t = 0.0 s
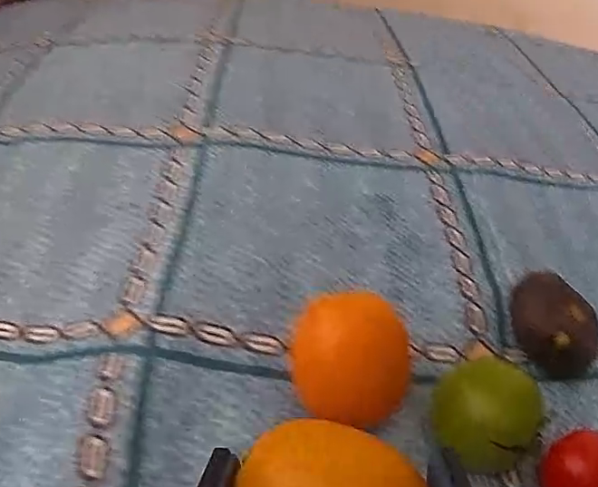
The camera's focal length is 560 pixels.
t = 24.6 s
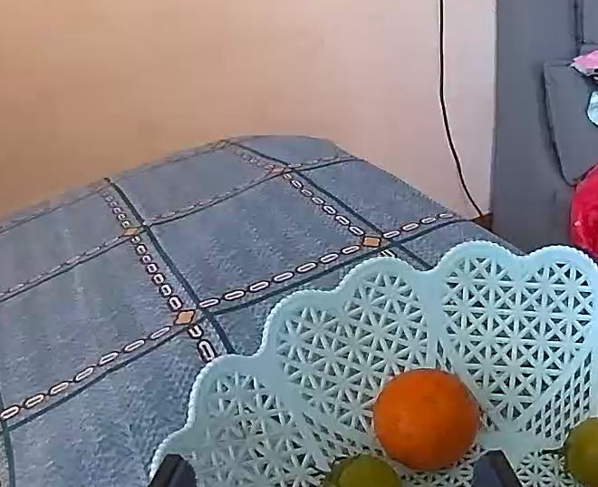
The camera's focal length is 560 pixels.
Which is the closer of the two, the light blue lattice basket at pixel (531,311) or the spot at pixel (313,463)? spot at pixel (313,463)
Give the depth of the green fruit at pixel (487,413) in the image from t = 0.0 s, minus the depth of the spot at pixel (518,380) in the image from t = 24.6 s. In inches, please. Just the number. -2.8
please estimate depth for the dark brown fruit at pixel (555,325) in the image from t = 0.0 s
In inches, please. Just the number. 7.0
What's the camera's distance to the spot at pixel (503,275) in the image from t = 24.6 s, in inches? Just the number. 8.9
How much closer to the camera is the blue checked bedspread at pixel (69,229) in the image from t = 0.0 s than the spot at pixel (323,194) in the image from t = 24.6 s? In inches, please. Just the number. 7.5
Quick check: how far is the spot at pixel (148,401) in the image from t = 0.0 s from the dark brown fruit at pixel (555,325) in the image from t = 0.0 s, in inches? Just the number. 5.5
